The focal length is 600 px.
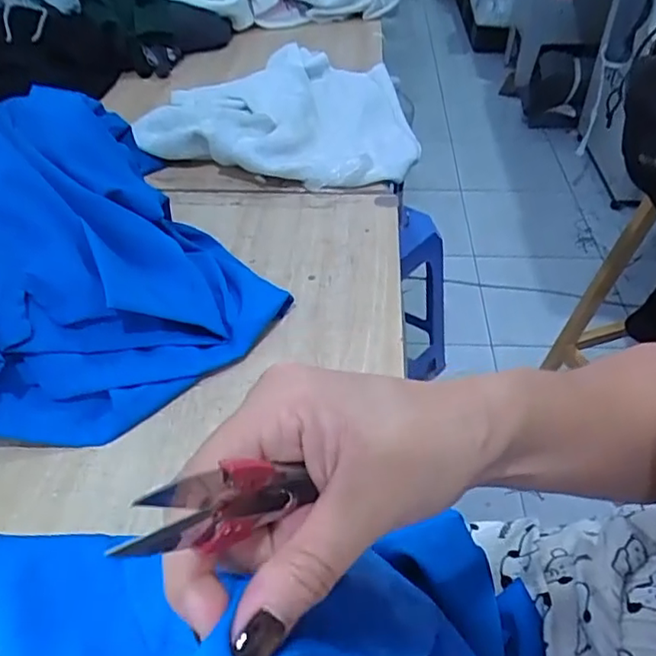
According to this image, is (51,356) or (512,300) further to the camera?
(512,300)

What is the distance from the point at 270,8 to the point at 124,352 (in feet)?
2.72

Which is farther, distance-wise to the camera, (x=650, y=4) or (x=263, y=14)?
(x=650, y=4)

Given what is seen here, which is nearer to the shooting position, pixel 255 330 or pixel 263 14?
pixel 255 330

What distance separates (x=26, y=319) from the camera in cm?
47.6

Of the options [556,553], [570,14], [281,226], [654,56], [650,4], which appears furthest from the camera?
[570,14]

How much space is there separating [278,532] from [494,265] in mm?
1730

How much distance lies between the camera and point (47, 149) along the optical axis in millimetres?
529

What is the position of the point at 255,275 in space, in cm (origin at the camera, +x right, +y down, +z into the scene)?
(-7.3, -5.3, 61.0)

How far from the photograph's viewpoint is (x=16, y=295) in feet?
1.55

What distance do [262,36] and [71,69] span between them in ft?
1.12

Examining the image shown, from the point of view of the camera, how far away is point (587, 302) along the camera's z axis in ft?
4.10

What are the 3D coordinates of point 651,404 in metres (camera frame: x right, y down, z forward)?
(0.164, 0.039, 0.306)

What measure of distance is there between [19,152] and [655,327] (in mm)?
1231

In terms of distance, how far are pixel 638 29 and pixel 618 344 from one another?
0.79m

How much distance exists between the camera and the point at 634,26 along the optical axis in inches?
59.62

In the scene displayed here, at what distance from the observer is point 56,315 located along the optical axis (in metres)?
0.49

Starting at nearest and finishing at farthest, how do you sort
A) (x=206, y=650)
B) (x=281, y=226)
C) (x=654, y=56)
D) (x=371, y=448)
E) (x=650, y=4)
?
(x=206, y=650), (x=371, y=448), (x=281, y=226), (x=654, y=56), (x=650, y=4)

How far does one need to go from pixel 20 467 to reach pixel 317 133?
52.7 centimetres

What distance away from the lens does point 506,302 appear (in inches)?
68.29

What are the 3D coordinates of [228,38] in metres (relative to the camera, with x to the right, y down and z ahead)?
(-0.171, -0.498, 1.041)

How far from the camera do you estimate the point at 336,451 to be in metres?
0.19
